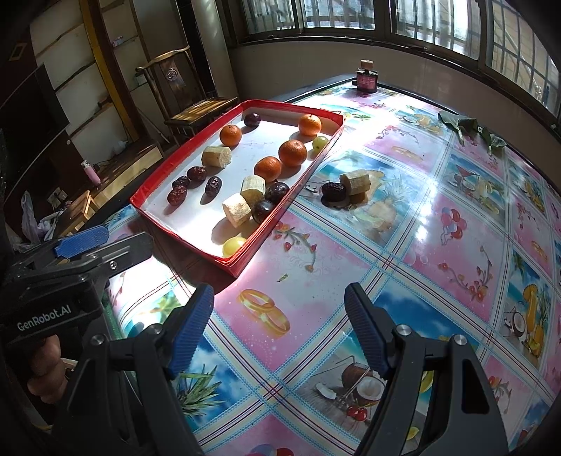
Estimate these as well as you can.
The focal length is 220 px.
How much farther from the viewer is the spot at pixel (269, 71) than the spot at pixel (333, 72), in centimetres? -> Around 29.3 cm
is the spot at pixel (150, 239) closer than 10 cm to the camera
True or false? -> False
I need to know: is the spot at pixel (112, 292) nearer the camera than the spot at pixel (384, 124) is? True or false? -> True
Tell me the distance from the viewpoint to the spot at pixel (208, 408). (Unit: centimetres) -> Around 11.8 cm
What depth would a depth sensor at the camera report for the spot at pixel (261, 188), in centimetres? -> Around 23.0 cm
Estimate the distance that separates the spot at pixel (269, 71) and the spot at pixel (333, 72). (Unit: centimetres) -> Around 58.1 cm
